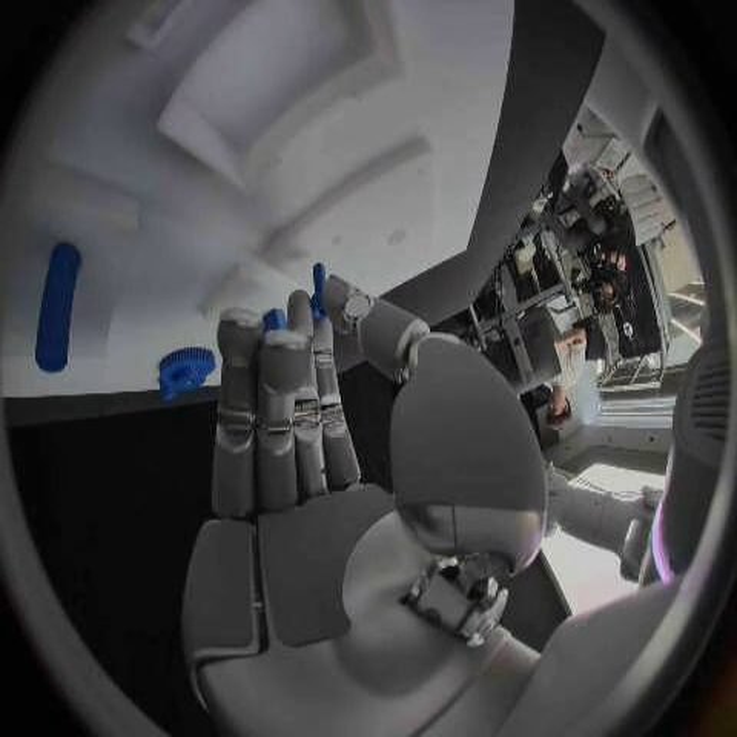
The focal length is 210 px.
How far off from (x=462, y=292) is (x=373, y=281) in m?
0.28

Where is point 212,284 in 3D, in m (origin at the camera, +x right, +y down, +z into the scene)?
(-0.101, -0.044, 0.112)

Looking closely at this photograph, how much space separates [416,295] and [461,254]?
0.316ft

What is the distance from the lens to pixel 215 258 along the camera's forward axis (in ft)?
0.32

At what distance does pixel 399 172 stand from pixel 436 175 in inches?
1.22

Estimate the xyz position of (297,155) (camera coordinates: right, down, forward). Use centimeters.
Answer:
(-2.9, -7.5, 7.0)

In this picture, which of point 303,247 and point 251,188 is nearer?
point 251,188

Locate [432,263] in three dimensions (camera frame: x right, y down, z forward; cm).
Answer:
(8.2, -9.9, 22.4)

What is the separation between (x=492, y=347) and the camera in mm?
1126

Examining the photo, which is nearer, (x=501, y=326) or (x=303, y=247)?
(x=303, y=247)

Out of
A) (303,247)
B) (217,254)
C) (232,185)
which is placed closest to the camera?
(232,185)

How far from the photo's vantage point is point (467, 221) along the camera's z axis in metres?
0.17

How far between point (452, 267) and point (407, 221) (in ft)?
0.51

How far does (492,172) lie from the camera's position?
0.11 meters

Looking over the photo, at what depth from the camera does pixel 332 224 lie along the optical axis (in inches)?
4.45

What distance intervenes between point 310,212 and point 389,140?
0.05 meters

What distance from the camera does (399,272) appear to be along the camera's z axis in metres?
0.21

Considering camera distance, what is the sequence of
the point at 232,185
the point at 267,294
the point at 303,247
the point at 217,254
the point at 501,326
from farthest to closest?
the point at 501,326, the point at 267,294, the point at 303,247, the point at 217,254, the point at 232,185

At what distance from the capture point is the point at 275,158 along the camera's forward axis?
0.07 m

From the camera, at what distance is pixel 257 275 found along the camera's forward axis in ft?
0.42

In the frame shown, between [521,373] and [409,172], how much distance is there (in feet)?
4.15

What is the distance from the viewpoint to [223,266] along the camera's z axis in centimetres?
10.5

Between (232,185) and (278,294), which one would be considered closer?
(232,185)
